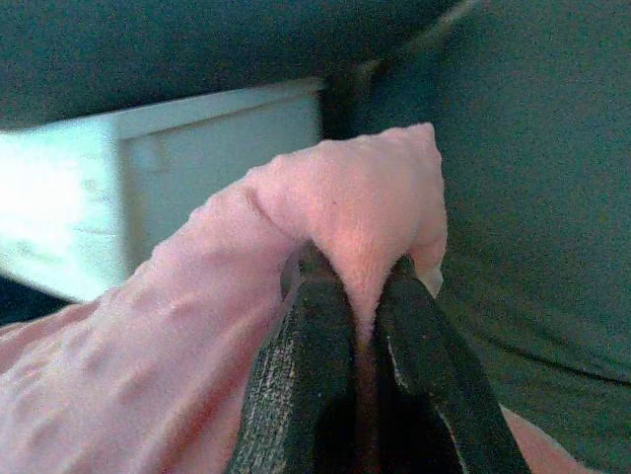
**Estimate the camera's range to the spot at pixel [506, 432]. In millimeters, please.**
57 millimeters.

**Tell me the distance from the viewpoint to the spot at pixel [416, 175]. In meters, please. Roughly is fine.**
0.11 meters.

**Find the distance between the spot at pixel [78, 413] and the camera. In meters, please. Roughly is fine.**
0.09 meters.

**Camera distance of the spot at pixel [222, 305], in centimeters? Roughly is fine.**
10 centimeters.

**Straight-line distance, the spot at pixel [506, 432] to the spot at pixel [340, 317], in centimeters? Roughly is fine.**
3 centimeters.

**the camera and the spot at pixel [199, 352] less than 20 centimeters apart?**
Yes.

